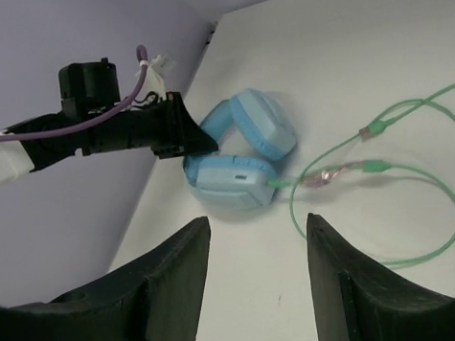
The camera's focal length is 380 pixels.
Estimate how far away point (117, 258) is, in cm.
73.4
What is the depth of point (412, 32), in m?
0.47
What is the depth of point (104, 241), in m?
0.81
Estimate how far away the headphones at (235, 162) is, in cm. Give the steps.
Actual size ≈ 16.4 cm
Edge pixels: (217, 204), (265, 94)
Apparent size = √((265 − 217)² + (204 − 94)²) = 120 px
Distance = focal length × actual size / apparent size = 380 × 16.4 / 120 = 51.9 cm
